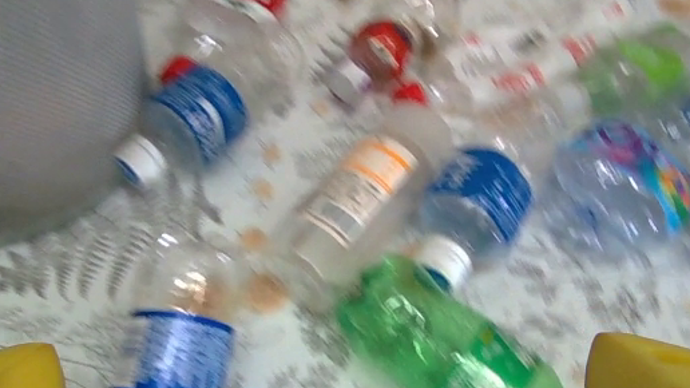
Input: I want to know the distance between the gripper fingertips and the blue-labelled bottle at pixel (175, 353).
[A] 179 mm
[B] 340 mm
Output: [A]
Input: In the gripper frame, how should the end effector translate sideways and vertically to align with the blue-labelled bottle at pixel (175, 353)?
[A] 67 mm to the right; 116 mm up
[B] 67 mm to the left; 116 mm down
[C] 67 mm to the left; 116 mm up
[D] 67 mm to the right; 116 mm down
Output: [B]
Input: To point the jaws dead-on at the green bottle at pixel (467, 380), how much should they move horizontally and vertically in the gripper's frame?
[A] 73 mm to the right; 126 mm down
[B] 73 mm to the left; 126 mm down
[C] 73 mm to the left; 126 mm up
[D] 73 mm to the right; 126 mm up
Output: [A]
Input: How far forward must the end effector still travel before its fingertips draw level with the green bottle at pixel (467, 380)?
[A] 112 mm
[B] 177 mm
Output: [A]
